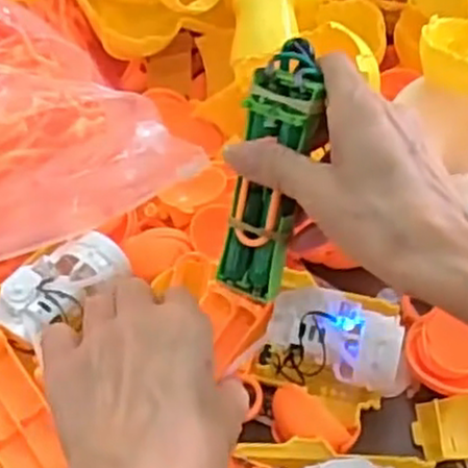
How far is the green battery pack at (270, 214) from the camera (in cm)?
36.9
